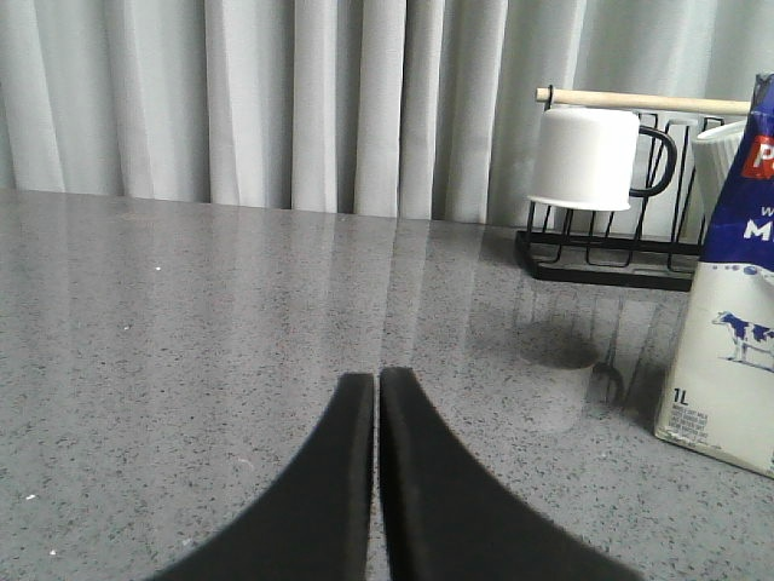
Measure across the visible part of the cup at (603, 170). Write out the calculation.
True size ≈ 8.9 cm
Opposite edges: (597, 210), (613, 110)
Size in pixels = sqrt((613 - 597)^2 + (210 - 110)^2) = 101 px
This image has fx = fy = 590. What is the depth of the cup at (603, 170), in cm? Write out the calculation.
Depth = focal length * true size / size in pixels = 590 * 8.9 / 101 = 52.0 cm
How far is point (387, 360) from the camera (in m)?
0.410
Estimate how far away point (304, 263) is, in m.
0.588
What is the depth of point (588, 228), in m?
0.687
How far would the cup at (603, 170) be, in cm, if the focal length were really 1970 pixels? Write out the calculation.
Depth = focal length * true size / size in pixels = 1970 * 8.9 / 101 = 173.6 cm
